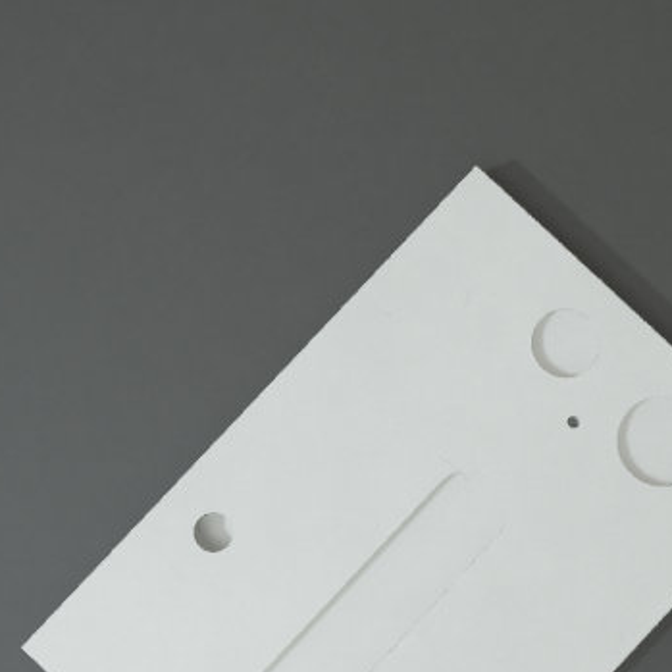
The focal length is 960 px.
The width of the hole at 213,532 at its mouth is 0.5in.
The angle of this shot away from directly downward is 9°.
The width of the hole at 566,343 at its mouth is 0.9in.
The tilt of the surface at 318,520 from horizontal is 0°.
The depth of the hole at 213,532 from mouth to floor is 0.3in.
